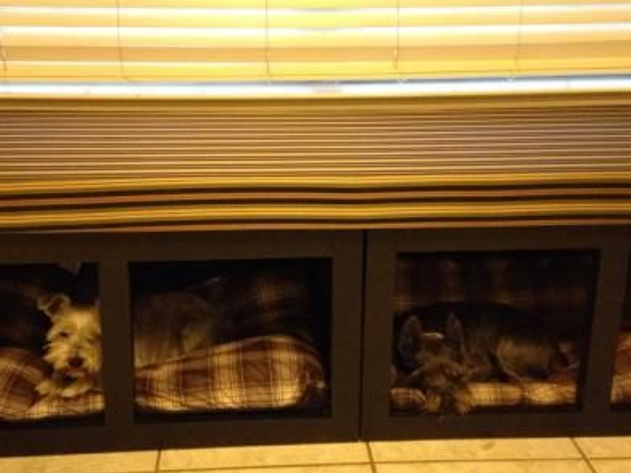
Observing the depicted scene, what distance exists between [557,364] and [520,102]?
0.73 metres

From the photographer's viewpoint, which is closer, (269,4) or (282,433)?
(282,433)

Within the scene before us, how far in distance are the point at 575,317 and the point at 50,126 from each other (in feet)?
4.48

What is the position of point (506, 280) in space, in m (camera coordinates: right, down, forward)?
(0.48, 0.11, 2.19)

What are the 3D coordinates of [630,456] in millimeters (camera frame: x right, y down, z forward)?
(667, 466, 1830)

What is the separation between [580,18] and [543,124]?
1.24 ft

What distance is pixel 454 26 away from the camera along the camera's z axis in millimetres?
2264

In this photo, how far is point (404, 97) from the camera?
2.26 metres

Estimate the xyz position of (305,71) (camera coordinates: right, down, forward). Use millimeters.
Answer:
(-28, -430, 2265)

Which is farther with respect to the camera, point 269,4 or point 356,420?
point 269,4

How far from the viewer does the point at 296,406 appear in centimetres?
185

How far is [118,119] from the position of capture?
6.96 feet

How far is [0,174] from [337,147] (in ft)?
2.29

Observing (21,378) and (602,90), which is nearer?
(21,378)

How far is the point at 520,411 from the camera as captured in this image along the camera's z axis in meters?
1.88

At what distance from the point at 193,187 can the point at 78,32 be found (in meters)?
0.79

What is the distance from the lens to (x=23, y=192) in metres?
1.62

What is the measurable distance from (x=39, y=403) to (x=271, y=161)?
28.1 inches

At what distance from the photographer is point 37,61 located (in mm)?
2220

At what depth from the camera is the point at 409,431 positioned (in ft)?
6.11

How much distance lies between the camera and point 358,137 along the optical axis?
6.53 feet
